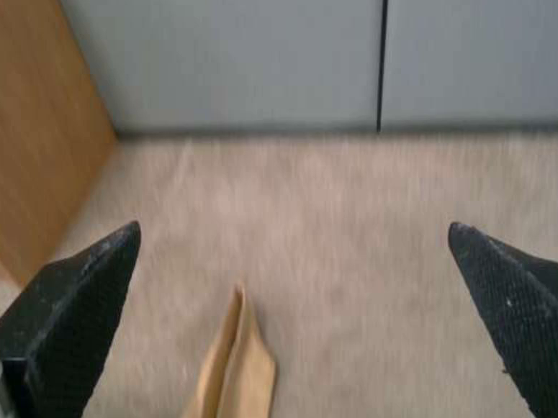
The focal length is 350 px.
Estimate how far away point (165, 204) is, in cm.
64.2
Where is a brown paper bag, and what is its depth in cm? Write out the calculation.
Position in the image: (230, 394)
Endpoints: (200, 369), (275, 383)
Size in pixels = √((275 - 200)² + (383 - 369)²) = 76 px
Actual size ≈ 8.8 cm
Distance = focal length · actual size / size in pixels = 350 · 8.8 / 76 = 40.5 cm
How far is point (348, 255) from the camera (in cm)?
49.1
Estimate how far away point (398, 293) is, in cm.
44.2
